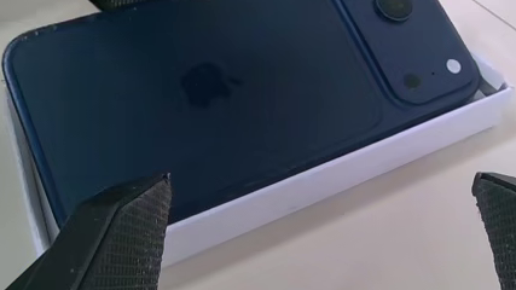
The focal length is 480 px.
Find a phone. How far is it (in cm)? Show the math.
Position in the image: (232, 85)
Endpoints: (29, 145), (457, 34)
Span in pixels = √((457 − 29)² + (145 − 34)²) = 442 px
True span ≈ 16.0 cm
Distance from the camera = focal length × true span / span in pixels = 480 × 16.0 / 442 = 17.4 cm
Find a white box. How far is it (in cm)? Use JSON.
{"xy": [230, 220], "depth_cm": 15.4}
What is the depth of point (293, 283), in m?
0.15
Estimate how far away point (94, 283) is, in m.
0.06
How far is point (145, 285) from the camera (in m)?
0.09
